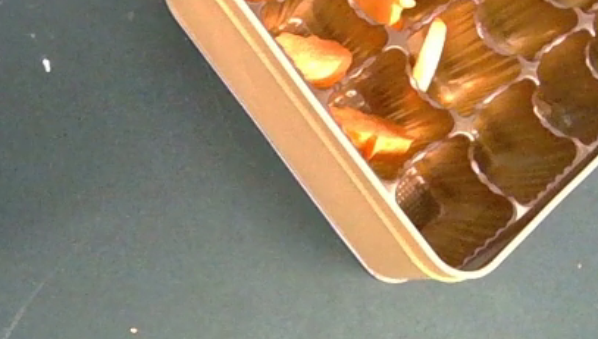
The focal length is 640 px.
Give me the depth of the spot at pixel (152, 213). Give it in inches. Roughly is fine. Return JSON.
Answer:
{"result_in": 10}
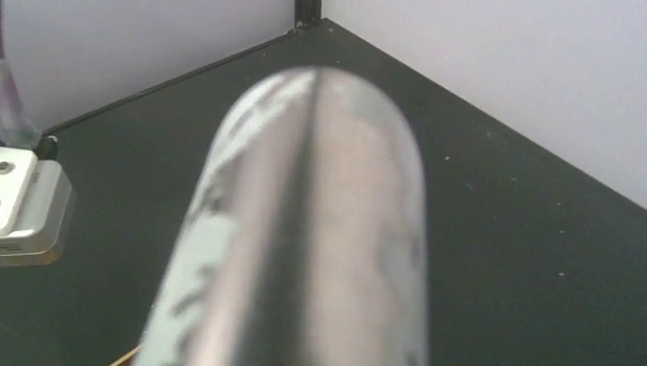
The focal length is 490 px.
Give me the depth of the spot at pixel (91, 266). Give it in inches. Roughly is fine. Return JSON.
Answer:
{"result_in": 15}
